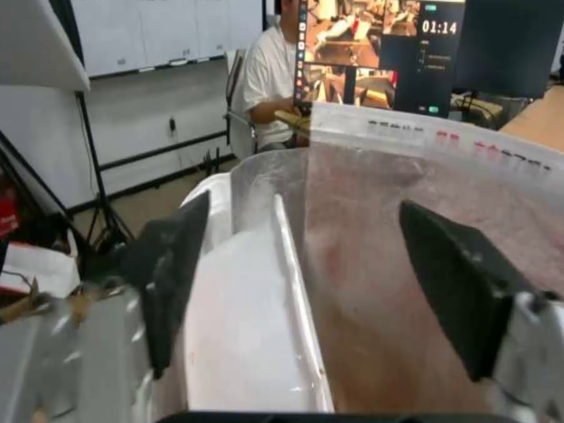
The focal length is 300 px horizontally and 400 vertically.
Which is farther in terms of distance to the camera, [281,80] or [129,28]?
[129,28]

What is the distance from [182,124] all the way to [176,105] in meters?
0.14

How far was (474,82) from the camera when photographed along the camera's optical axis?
1.47 m

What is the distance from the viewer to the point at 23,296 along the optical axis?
50.95 inches

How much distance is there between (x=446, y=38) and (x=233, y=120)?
1.32m

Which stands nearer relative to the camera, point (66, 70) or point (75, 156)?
point (66, 70)

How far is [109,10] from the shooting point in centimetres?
212.1

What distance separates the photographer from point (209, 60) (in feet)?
8.89

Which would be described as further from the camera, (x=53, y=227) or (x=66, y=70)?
(x=53, y=227)

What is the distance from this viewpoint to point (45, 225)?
1.98 meters

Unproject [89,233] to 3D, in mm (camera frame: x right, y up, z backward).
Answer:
(-1326, -112, -2050)

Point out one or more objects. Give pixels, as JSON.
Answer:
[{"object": "white bowl", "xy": [249, 340]}]

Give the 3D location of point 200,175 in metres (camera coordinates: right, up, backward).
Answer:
(-0.812, 0.270, -2.996)

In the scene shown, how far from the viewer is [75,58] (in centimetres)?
118.7

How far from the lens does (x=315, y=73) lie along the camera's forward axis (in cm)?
121.9

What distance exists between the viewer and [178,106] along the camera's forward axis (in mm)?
2753

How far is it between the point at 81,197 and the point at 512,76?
115.26 inches

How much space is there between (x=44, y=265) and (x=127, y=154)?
1285 millimetres
